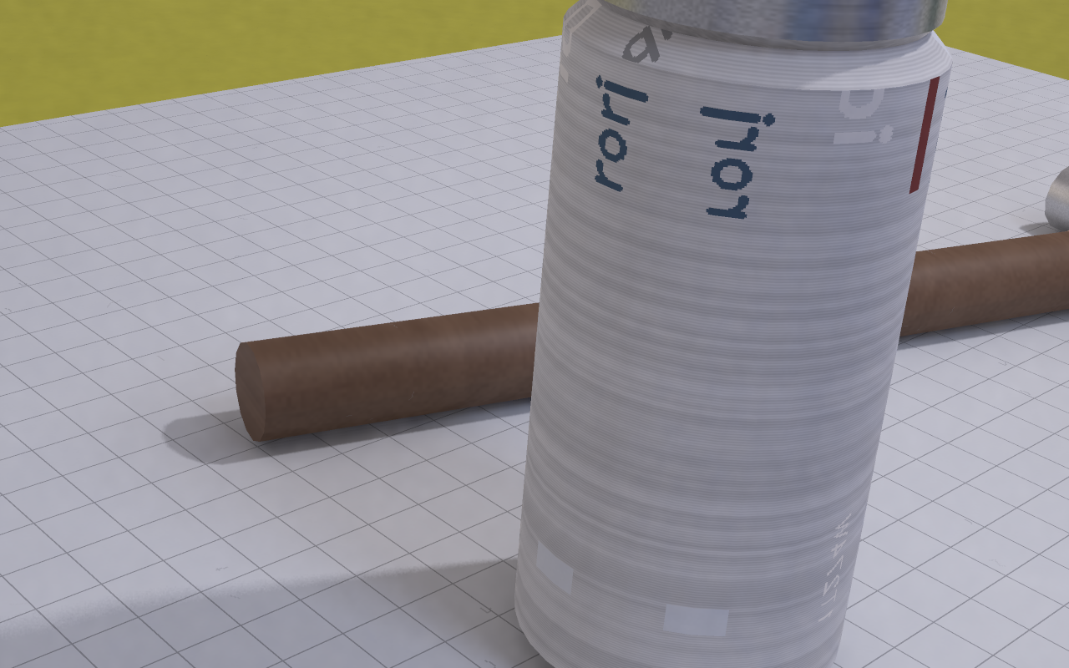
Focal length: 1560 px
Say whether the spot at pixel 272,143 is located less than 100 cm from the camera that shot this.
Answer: Yes.
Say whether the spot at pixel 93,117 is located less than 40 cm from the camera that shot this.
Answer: No.
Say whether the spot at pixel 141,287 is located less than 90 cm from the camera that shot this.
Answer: Yes.
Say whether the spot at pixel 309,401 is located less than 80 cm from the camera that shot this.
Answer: Yes.
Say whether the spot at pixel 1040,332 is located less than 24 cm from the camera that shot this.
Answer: No.
